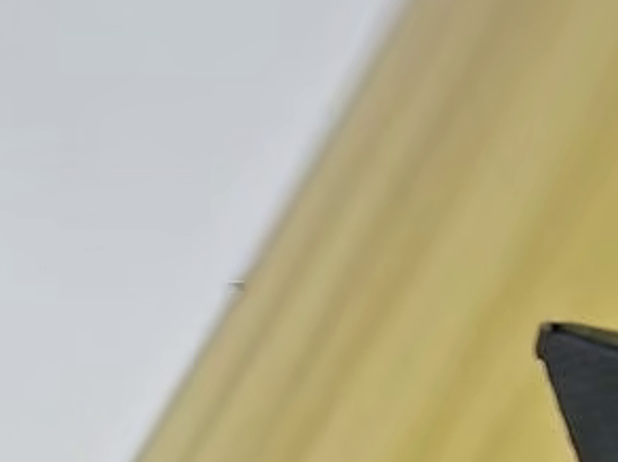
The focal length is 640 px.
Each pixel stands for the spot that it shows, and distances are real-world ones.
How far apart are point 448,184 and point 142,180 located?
308mm

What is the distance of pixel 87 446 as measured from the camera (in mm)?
655

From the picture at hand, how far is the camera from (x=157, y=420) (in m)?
0.682

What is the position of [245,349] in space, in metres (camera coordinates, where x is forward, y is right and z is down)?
(0.637, -0.064, 0.120)

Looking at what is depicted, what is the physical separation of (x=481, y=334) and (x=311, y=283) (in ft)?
0.799

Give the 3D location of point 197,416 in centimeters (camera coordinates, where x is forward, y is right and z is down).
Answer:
(64.4, -11.6, 19.4)

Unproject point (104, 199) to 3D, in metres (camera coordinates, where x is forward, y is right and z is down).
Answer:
(0.631, -0.209, -0.033)

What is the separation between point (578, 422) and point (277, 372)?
1.553 feet

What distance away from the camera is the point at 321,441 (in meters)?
0.437

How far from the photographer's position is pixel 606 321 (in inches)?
12.46

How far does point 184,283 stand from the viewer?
67.5 centimetres

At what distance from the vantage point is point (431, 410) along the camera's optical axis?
37.1 centimetres

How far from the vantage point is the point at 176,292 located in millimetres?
673

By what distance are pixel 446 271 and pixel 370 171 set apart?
20.7cm

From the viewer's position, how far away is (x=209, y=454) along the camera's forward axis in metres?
0.572

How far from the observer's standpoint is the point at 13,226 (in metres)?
0.599

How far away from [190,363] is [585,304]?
1.496ft
